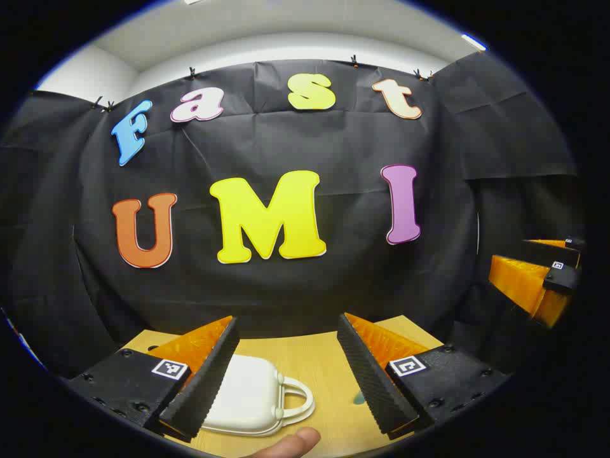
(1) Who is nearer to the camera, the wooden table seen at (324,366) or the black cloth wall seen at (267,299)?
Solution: The wooden table
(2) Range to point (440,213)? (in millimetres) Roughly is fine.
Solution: 632mm
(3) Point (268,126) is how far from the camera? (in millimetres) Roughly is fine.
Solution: 576mm
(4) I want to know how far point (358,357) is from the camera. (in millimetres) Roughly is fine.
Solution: 86mm
